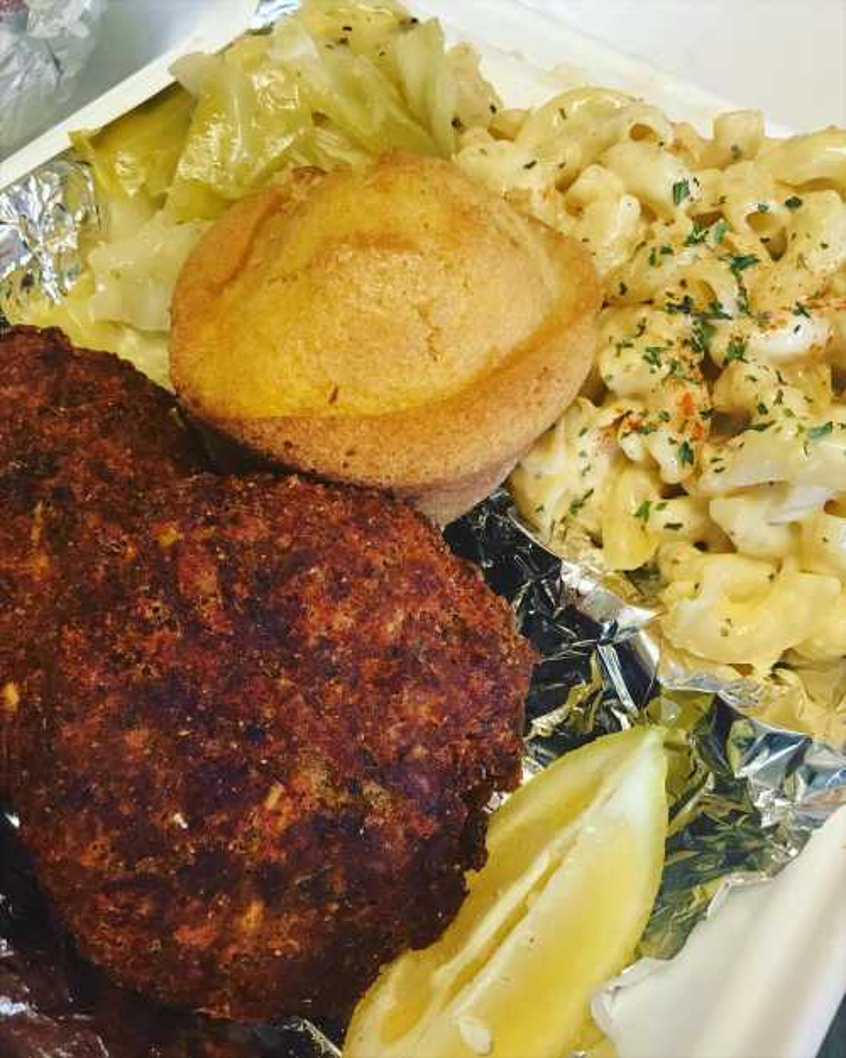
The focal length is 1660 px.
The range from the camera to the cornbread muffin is 0.284m.
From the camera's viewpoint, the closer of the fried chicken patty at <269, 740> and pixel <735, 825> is the fried chicken patty at <269, 740>.
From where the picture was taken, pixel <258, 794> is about 0.259m away.
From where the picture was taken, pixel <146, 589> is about 0.268m away.
